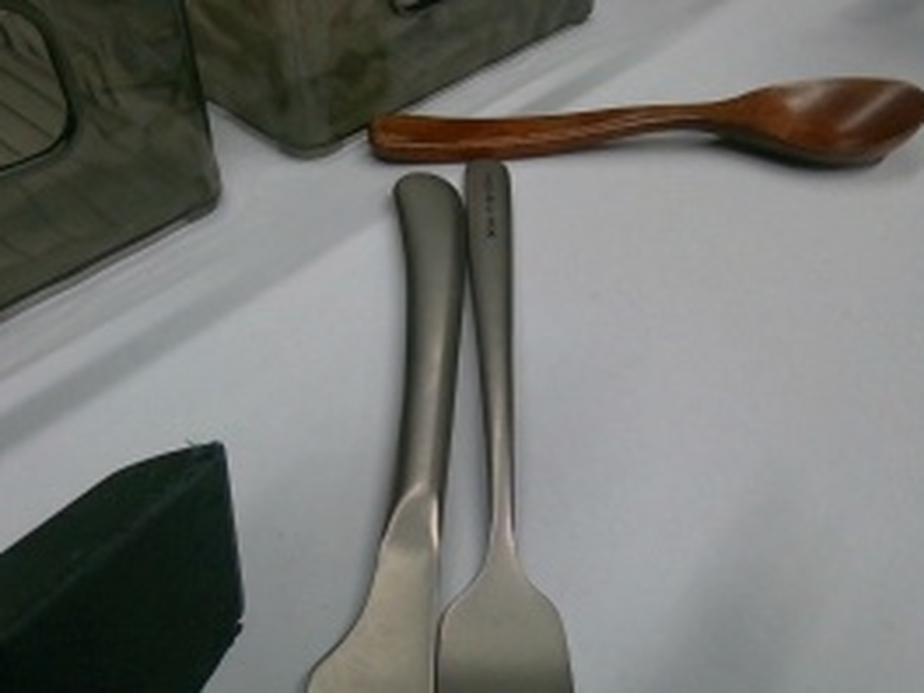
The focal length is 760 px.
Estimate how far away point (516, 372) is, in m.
0.178
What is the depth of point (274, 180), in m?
0.210
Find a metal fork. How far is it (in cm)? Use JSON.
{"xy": [505, 684], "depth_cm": 13.1}
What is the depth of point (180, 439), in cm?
15.5
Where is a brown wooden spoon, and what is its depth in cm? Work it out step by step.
Location: (824, 120)
Opposite edges: (376, 120), (922, 120)
Span in the image = 922 - 376 = 546 px
Physical span ≈ 17.4 cm
Depth = focal length * physical span / span in the image = 760 * 17.4 / 546 = 24.2 cm
